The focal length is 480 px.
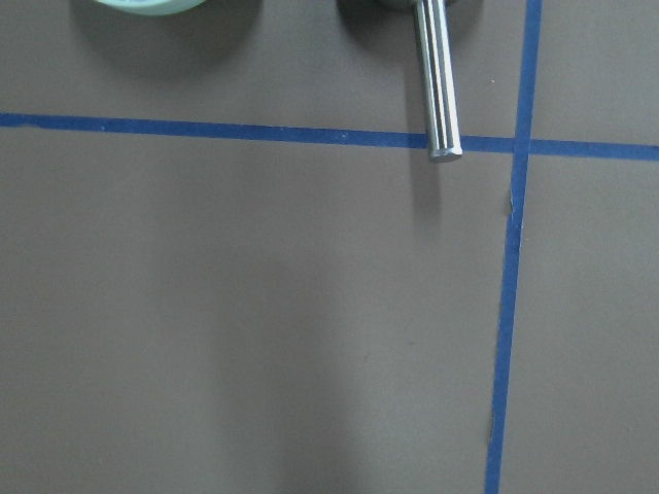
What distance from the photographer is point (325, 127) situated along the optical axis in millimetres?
324

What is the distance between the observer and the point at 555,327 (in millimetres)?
321

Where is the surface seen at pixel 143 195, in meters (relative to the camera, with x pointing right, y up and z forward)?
(-0.131, 0.035, 0.334)

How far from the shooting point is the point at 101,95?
33.2 centimetres

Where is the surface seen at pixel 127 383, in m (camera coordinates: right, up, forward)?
(-0.146, -0.099, 0.342)

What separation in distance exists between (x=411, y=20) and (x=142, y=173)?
0.692 ft

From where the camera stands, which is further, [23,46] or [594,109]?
[23,46]

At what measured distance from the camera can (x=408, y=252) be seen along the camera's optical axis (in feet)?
1.066

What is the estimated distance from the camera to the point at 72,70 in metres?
0.333

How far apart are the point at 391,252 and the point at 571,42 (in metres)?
0.180

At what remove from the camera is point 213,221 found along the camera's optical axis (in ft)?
1.089

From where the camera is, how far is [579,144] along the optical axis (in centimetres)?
31.3

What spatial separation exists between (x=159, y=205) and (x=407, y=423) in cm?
23.1

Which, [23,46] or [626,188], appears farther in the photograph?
[23,46]

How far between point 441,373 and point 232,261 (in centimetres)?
16.4

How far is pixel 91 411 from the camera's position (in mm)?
345

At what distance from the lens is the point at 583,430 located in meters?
0.324

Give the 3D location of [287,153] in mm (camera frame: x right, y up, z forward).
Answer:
(-29, 63, 326)

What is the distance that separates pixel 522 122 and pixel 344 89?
12.0 centimetres
